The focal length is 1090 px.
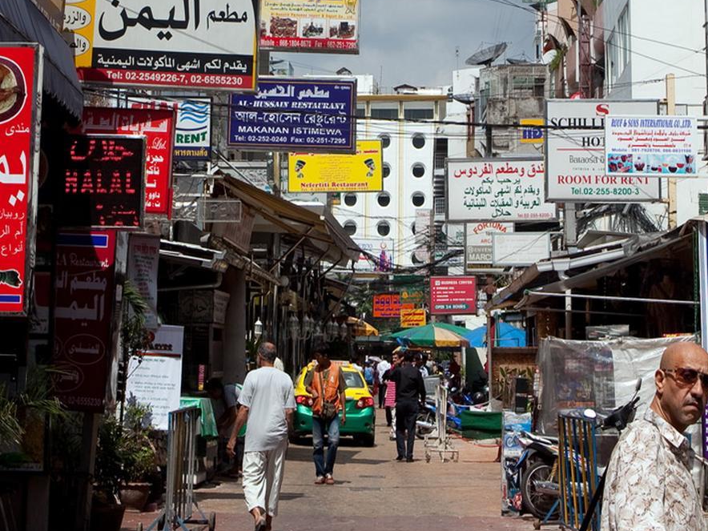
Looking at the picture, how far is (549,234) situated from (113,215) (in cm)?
1988

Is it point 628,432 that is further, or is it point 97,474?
point 97,474

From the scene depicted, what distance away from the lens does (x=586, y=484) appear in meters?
9.53

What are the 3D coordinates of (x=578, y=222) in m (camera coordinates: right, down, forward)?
(6.62, -1.27, 32.17)

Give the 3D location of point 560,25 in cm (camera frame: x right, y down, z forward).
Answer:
(876, -1021, 4642)

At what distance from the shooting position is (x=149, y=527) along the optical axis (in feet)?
31.7

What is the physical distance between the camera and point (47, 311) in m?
9.37

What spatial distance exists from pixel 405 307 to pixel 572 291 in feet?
108

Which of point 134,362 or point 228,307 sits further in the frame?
point 228,307

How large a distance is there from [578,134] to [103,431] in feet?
37.8

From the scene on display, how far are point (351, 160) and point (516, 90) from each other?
38.9 metres

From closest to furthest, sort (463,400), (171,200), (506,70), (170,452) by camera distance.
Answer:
(170,452), (171,200), (463,400), (506,70)

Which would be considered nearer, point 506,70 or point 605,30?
point 605,30

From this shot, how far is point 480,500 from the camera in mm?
13618

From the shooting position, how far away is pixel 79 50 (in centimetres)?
1303

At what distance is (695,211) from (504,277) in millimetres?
7020

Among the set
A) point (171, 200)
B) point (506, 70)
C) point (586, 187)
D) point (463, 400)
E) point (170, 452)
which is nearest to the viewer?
point (170, 452)

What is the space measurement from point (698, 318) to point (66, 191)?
6.99m

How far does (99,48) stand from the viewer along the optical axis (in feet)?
43.8

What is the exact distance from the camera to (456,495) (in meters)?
14.1

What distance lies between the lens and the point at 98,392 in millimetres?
9387

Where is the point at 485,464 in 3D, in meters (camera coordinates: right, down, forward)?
(2.25, 3.39, 18.61)

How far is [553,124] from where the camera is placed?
19.4m
